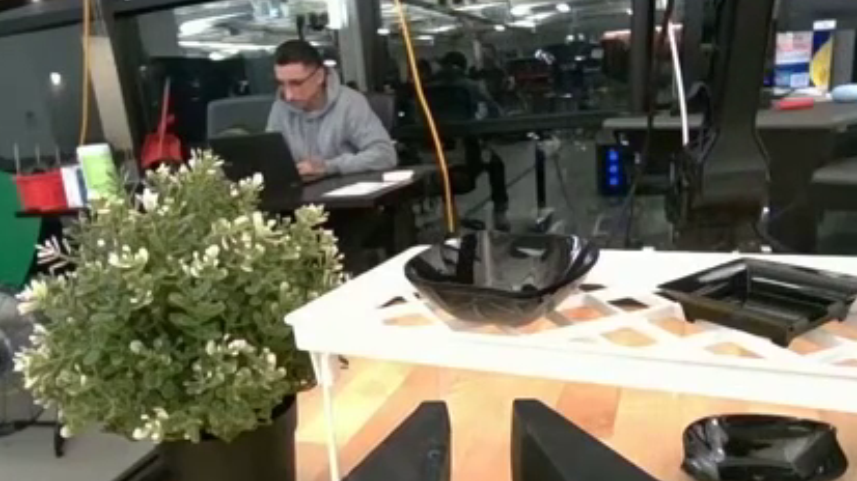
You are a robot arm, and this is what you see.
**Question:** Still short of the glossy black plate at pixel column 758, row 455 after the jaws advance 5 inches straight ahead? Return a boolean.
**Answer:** true

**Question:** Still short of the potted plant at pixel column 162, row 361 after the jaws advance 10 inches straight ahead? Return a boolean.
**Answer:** false

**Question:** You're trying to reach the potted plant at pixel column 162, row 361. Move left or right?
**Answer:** Should be left.

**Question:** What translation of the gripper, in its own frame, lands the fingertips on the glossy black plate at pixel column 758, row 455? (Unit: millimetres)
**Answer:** The TCP reaches the glossy black plate at pixel column 758, row 455 after a tool-frame translation of 185 millimetres to the right, 154 millimetres down and 242 millimetres forward.

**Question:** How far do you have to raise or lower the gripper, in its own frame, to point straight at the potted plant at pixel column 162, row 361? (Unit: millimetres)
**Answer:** The TCP, moving up or down in gripper coordinates to center on the potted plant at pixel column 162, row 361, needs to go 71 millimetres down.

